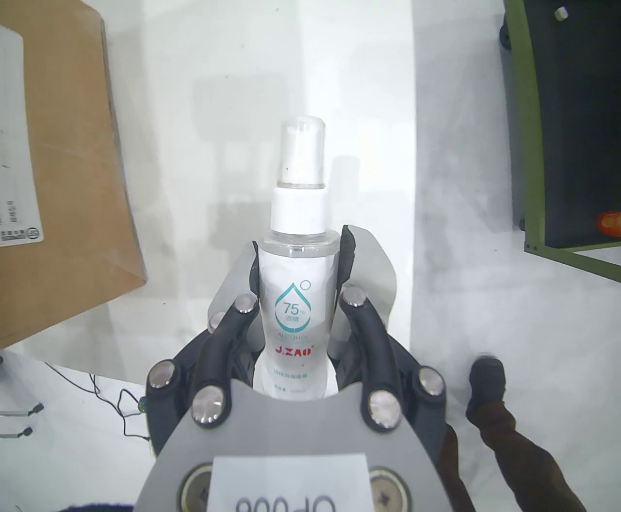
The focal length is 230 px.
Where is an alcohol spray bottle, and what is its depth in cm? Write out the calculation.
Position in the image: (298, 253)
Endpoints: (258, 258), (337, 258)
Span in the image = 337 - 258 = 79 px
Real span ~ 3.5 cm
Distance from the camera = focal length * real span / span in the image = 230 * 3.5 / 79 = 10.2 cm
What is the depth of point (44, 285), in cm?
13.2
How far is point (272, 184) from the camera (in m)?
0.168
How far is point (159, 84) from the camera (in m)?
0.170
